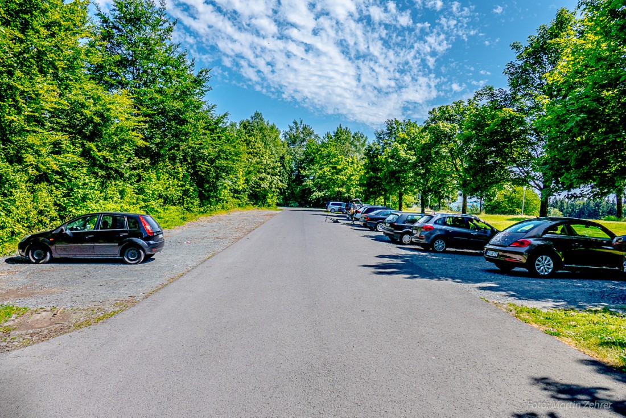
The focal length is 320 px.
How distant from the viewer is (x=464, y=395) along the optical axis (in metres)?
3.22

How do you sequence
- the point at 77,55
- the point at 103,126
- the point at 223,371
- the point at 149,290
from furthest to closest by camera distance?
the point at 103,126 > the point at 77,55 > the point at 149,290 > the point at 223,371

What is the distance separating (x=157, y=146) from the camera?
2655 cm

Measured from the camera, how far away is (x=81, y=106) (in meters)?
16.2

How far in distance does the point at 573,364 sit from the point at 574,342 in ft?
2.72

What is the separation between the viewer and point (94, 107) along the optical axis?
16.7m

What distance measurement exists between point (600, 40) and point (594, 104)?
2862mm

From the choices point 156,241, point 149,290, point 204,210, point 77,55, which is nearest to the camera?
point 149,290

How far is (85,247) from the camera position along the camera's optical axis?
985 centimetres

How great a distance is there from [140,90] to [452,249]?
961 inches

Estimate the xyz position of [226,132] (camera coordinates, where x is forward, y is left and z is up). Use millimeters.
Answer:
(37531, 10219, 8946)

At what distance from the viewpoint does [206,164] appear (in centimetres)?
3278

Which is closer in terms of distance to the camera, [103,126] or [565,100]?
[565,100]

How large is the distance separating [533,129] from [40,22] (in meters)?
23.9

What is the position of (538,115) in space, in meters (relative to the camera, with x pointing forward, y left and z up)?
(16.36, -11.58, 4.78)

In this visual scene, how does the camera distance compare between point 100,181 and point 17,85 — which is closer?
point 17,85

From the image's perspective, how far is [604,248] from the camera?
9.12 metres

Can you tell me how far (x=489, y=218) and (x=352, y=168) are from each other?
28.4 metres

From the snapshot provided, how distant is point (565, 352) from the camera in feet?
14.0

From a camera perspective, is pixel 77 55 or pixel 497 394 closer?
pixel 497 394

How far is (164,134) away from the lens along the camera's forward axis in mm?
26812

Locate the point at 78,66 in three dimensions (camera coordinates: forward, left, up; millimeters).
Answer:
(14797, 10872, 6592)

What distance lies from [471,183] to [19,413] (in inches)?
865
